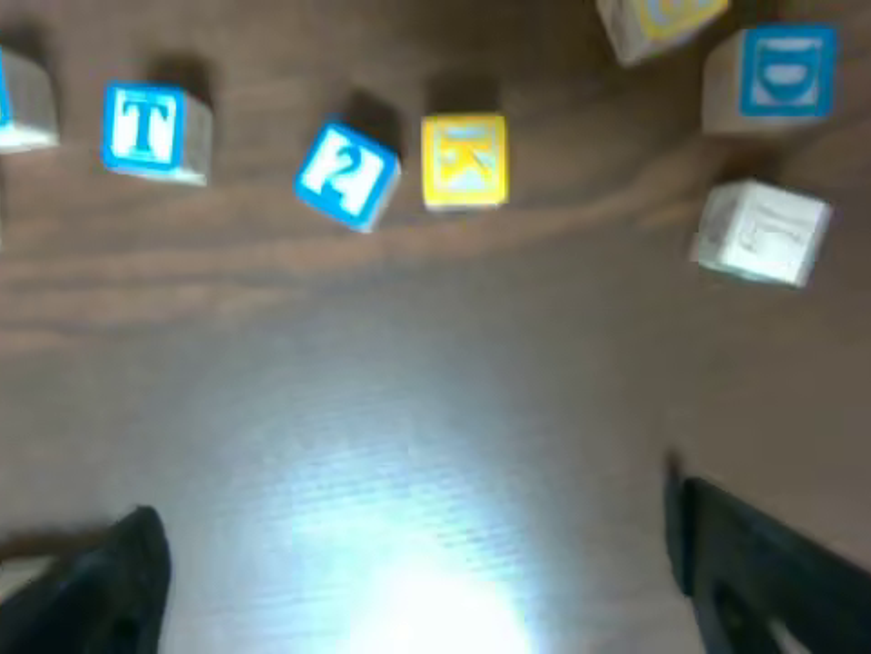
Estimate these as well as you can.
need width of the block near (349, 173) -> 3.4 cm
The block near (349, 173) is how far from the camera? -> 22.0 cm
